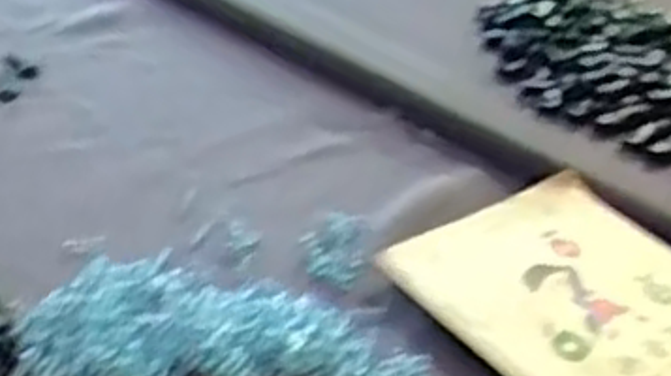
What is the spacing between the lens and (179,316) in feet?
1.959

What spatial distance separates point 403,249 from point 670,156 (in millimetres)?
195

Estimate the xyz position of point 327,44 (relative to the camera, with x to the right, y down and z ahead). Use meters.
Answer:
(-0.005, -0.101, 0.848)

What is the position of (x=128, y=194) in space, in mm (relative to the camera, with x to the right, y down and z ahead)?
(-122, 4, 717)

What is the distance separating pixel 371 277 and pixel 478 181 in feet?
0.412

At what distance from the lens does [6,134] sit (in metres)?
0.767

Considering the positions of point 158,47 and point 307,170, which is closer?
point 307,170

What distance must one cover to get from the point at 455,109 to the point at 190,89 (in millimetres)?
179

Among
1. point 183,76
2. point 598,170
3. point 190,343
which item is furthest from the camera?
point 183,76

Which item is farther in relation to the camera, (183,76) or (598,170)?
(183,76)

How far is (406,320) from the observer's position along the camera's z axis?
2.025ft

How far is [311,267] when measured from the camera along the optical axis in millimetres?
657

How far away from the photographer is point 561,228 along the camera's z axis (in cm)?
68.2

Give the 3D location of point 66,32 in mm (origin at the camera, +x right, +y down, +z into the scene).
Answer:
(-194, -112, 873)

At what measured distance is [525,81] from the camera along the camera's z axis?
0.809m

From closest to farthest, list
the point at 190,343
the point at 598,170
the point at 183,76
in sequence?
the point at 190,343 < the point at 598,170 < the point at 183,76

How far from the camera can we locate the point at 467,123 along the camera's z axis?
773 mm

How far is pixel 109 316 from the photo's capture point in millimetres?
597

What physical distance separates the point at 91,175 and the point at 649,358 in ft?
1.122

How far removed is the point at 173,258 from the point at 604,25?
381mm

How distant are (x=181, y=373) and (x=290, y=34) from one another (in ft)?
1.136

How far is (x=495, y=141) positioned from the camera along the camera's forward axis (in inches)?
29.89
